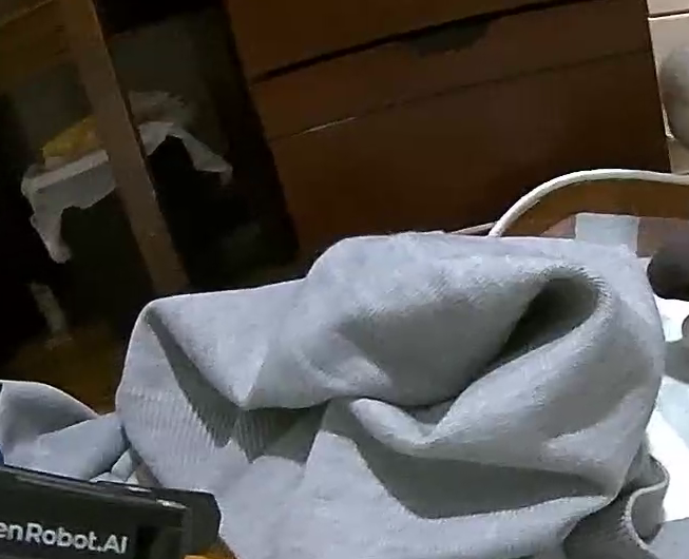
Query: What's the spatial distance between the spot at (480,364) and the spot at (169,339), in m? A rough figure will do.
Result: approximately 0.27 meters
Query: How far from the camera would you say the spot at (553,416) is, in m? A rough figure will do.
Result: approximately 0.41 meters
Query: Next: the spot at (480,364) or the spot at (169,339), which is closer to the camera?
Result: the spot at (480,364)
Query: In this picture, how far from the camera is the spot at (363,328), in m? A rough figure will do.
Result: approximately 0.47 meters
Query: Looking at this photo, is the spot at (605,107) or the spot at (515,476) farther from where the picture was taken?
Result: the spot at (605,107)
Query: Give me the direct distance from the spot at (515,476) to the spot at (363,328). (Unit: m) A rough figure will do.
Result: approximately 0.12 meters
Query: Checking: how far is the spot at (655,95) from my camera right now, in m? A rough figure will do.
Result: approximately 0.78 meters
